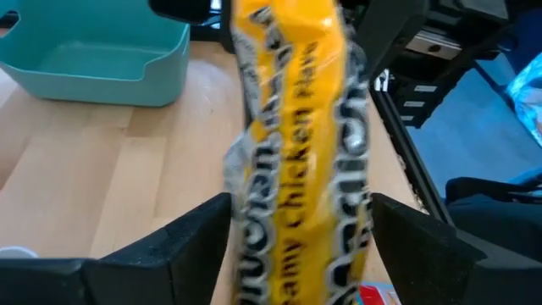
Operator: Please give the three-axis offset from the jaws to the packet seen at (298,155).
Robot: 0.3cm left; 2.9cm up; 2.4cm back
